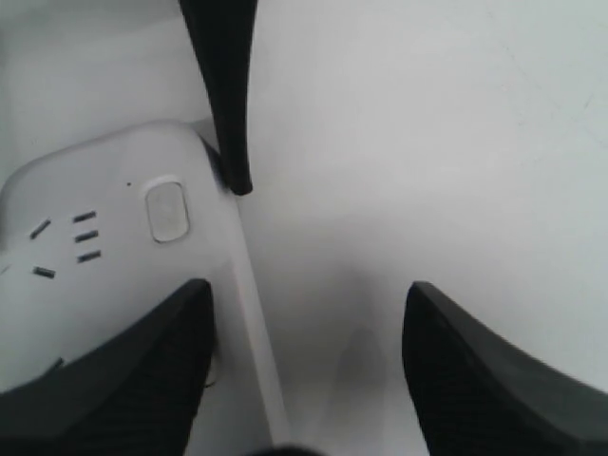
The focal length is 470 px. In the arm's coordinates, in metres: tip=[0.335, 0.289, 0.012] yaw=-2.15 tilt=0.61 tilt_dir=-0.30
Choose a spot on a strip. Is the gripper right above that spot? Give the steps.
Strip: pixel (85, 217)
Going straight down, the gripper lands at: (321, 335)
Gap right in the picture ≈ -0.064 m
Gap up in the picture ≈ 0.032 m
Picture right, in the arm's axes = (cos(yaw), sin(yaw)) = (cos(-2.15), sin(-2.15)) = (-0.547, -0.837)
Picture up, in the arm's axes = (-sin(yaw), cos(yaw)) = (0.837, -0.547)
Move = gap right × picture right + gap up × picture up = -0.064 × (-0.547, -0.837) + 0.032 × (0.837, -0.547) = (0.062, 0.036) m
New position = tip + move = (0.335, 0.289) + (0.062, 0.036) = (0.397, 0.325) m
Length of the move = √(0.062² + 0.036²) = 0.072 m
Lined up (within 0.02 m)? 0.072 ≥ 0.02, so no
